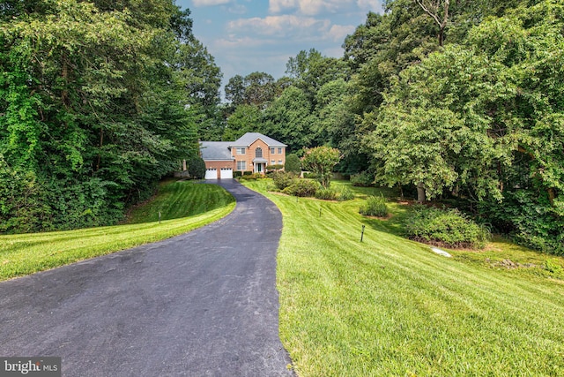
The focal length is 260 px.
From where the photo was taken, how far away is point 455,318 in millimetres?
3781

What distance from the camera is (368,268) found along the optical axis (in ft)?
19.5

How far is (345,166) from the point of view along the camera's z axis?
38.8 m

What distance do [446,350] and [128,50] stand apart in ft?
43.0

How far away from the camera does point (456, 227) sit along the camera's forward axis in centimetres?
1146

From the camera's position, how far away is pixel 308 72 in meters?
58.5

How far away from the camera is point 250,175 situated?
36.4 meters

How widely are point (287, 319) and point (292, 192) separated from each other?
710 inches

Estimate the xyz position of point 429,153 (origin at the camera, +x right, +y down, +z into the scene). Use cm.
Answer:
(614, -147, 1066)

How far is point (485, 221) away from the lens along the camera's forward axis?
12883mm

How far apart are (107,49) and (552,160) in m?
17.9

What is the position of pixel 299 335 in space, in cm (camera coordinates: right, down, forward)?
(22, 187, 328)

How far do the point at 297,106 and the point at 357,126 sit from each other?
2643 centimetres

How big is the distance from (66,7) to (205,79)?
52743 mm

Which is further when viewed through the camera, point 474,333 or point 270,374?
point 474,333

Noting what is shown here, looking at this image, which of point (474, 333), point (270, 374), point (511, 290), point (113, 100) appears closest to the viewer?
point (270, 374)

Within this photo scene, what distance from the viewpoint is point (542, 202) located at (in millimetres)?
10703

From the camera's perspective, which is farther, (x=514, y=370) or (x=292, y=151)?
(x=292, y=151)

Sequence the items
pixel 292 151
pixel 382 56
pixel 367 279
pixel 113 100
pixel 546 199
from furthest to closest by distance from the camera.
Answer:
1. pixel 292 151
2. pixel 382 56
3. pixel 113 100
4. pixel 546 199
5. pixel 367 279

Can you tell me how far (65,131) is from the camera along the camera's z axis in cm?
1069

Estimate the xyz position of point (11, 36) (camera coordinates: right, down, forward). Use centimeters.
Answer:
(-826, -464, 785)

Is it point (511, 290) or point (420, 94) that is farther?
point (420, 94)

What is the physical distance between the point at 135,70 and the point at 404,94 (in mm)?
14811
